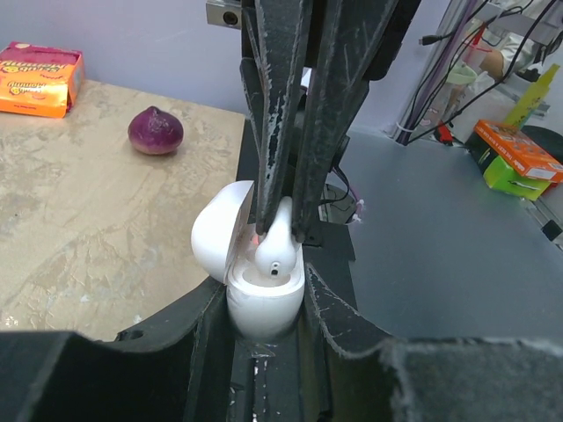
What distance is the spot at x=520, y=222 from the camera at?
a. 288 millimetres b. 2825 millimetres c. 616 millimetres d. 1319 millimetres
c
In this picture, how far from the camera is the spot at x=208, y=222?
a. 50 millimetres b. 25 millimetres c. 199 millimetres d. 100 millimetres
d
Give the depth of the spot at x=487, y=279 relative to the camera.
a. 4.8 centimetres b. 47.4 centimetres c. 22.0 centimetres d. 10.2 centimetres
b
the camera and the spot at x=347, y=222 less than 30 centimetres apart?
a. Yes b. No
b
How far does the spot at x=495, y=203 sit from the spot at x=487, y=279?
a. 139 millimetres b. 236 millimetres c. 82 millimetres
b
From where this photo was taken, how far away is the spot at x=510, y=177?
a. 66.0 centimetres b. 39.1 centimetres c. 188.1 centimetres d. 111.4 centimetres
a
